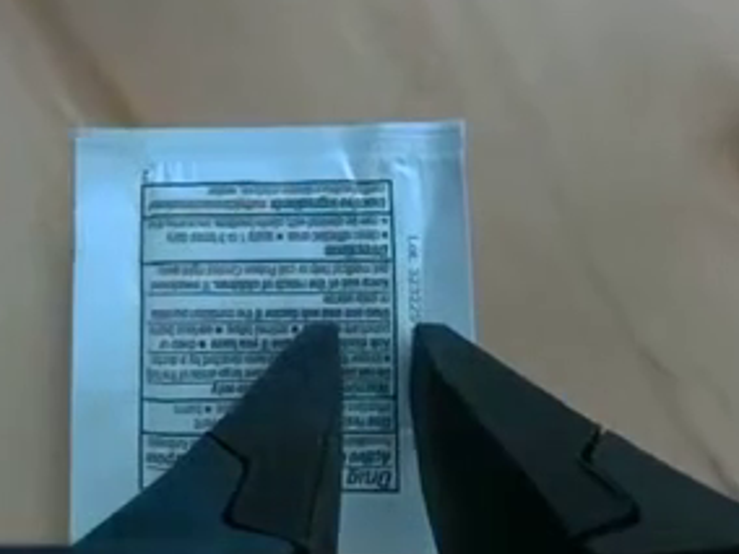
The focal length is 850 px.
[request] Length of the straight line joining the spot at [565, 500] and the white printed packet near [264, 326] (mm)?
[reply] Approx. 55 millimetres.
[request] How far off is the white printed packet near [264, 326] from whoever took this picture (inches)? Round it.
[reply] Approx. 4 inches.
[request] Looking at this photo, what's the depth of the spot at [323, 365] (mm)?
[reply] Approx. 93 millimetres.
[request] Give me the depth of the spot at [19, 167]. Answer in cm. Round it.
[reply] Approx. 12 centimetres.
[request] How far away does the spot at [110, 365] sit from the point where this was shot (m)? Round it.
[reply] Approx. 0.11 metres.
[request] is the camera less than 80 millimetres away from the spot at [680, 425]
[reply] No.
